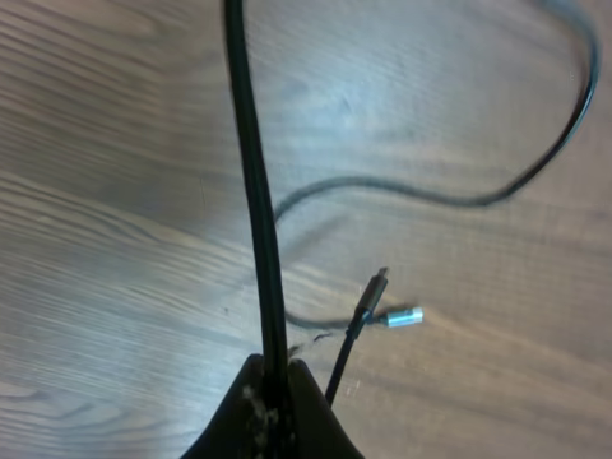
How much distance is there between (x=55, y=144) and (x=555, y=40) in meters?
0.348

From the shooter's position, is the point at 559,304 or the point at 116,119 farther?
the point at 559,304

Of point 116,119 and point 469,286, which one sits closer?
point 116,119

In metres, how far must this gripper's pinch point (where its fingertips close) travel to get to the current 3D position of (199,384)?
0.263

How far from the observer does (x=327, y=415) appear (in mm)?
66

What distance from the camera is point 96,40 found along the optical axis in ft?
0.811

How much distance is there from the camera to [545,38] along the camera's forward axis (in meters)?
0.295

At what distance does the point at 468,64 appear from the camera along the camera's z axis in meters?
0.291

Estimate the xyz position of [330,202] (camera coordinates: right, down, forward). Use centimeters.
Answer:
(1.8, -2.0, 30.3)

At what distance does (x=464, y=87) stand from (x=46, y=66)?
0.906 ft

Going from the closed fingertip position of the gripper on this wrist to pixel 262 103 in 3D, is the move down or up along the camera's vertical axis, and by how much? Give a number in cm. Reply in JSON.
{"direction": "up", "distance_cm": 11.8}

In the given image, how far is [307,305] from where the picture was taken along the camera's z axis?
1.063 feet

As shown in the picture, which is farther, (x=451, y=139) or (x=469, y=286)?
(x=469, y=286)

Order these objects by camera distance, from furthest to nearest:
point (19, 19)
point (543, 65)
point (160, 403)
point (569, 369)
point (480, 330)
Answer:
1. point (569, 369)
2. point (480, 330)
3. point (160, 403)
4. point (543, 65)
5. point (19, 19)

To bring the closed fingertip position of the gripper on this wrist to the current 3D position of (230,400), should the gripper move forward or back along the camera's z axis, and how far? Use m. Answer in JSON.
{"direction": "back", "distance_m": 0.026}

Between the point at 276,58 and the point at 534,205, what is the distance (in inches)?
8.96

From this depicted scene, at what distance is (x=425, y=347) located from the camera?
35.4cm

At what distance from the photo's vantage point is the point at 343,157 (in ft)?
0.968

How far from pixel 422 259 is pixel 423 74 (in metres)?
0.136

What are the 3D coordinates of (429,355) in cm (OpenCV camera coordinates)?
(10.4, 10.7, 35.7)

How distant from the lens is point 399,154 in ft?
0.989

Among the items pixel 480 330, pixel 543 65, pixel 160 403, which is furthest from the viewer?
pixel 480 330

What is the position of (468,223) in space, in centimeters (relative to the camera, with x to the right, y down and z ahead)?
(12.5, -0.4, 32.7)

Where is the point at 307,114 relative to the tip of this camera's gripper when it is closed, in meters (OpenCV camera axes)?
(0.007, -0.112, 0.187)

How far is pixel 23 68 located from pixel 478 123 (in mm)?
305

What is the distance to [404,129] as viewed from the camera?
0.974 ft

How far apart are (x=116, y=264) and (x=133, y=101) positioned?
11.4 centimetres
